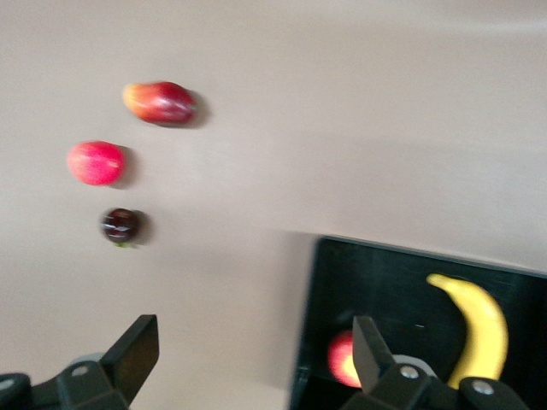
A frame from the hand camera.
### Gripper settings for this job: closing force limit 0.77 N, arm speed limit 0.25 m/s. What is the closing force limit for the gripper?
The gripper's closing force limit is 0.77 N.

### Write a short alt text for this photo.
Three fruit-like items lie on a pale surface near a black bin holding a banana and a red round item, with dark gripper fingers in view.

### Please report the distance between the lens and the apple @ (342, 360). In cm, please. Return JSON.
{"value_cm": 43.5}

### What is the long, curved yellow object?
A banana

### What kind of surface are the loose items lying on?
A plain, pale, smooth surface

